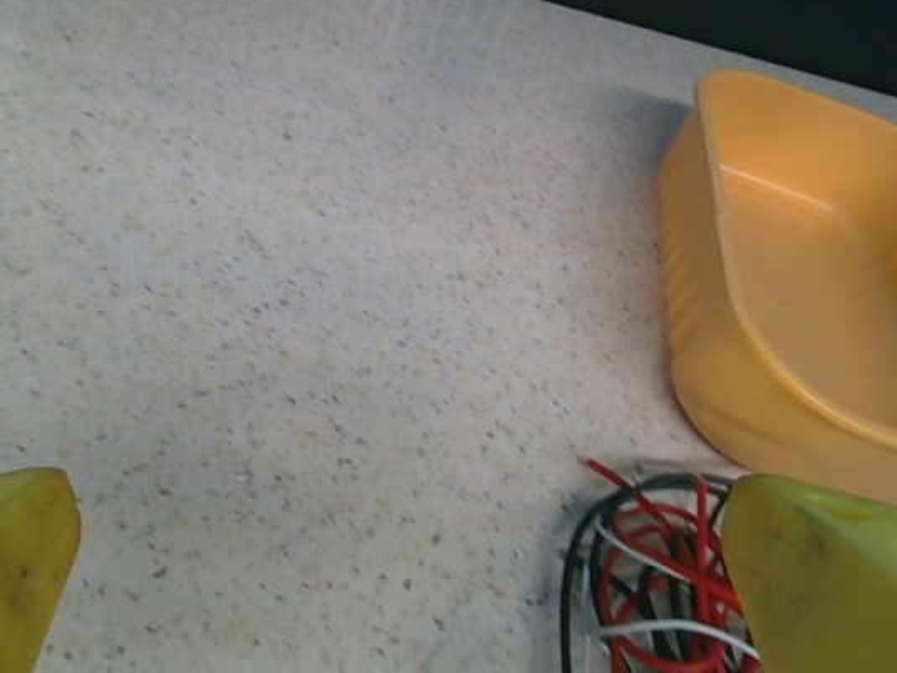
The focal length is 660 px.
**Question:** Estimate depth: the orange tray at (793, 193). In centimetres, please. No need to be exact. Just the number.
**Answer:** 41

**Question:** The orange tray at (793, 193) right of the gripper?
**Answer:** Yes.

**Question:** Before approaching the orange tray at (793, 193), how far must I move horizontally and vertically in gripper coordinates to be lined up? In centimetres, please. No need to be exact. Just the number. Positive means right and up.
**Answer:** [25, -7]

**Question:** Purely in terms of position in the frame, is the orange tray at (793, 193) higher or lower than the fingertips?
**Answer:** Higher.

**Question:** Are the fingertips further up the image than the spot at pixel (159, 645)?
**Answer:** Yes.

